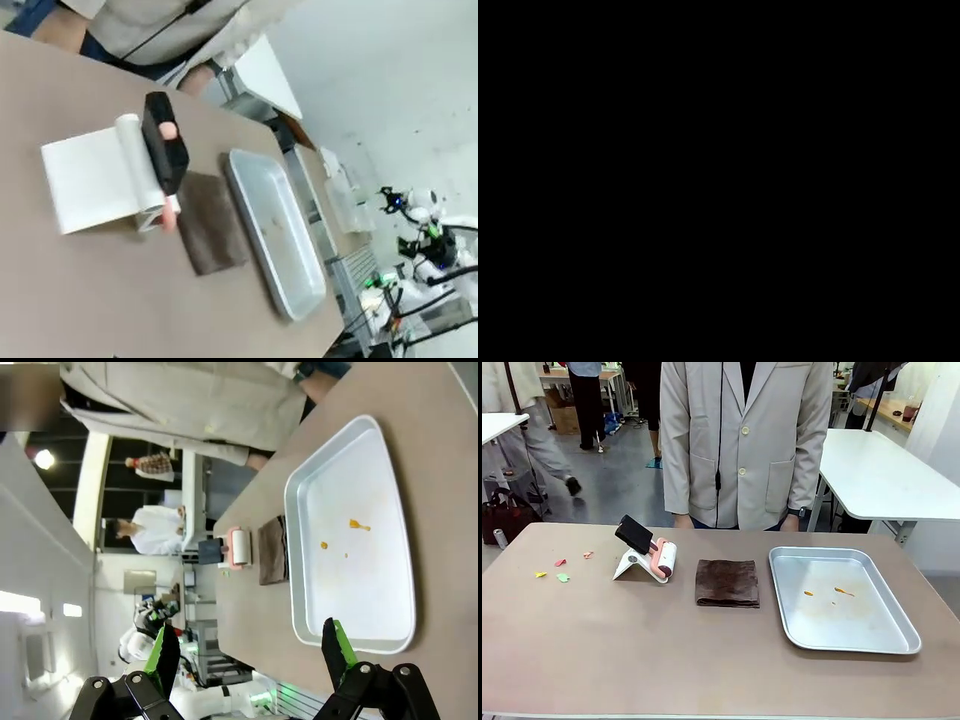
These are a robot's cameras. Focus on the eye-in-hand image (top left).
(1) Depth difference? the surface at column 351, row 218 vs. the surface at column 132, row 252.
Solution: About 72.9 in.
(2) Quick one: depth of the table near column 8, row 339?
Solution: About 12.3 in.
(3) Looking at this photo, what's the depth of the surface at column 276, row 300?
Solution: About 30.6 in.
